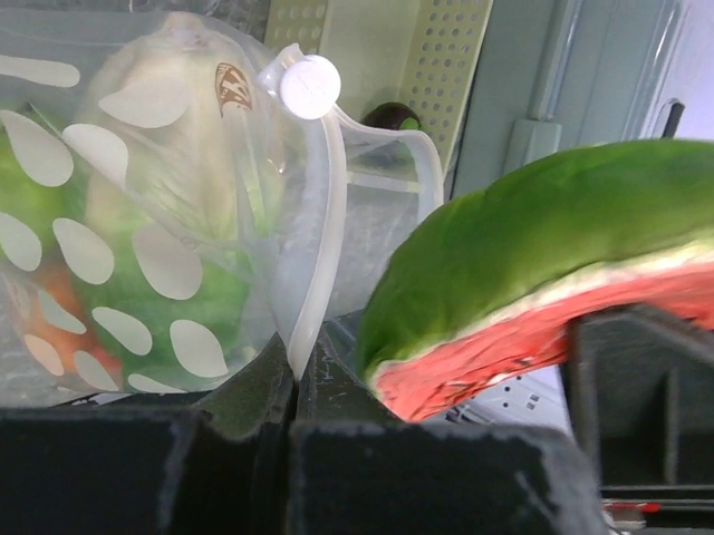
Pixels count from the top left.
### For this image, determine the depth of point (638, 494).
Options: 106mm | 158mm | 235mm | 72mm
158mm

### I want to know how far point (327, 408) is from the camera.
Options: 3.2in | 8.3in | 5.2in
3.2in

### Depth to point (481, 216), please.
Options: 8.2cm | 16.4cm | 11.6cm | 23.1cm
11.6cm

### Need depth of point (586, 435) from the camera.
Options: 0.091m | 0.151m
0.151m

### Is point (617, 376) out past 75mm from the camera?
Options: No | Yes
Yes

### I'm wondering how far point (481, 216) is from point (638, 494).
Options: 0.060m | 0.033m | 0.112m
0.112m

